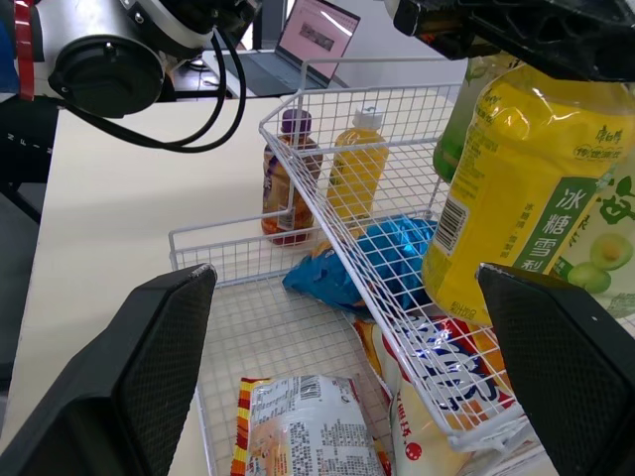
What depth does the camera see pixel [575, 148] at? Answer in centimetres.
Looks like 14.8 centimetres.
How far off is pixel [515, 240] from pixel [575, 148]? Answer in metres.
0.048 metres
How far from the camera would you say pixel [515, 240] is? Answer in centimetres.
About 18.0 centimetres.
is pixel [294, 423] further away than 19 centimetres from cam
yes
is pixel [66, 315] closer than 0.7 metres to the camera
yes
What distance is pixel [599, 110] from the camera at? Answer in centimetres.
Maybe 14.3 centimetres.
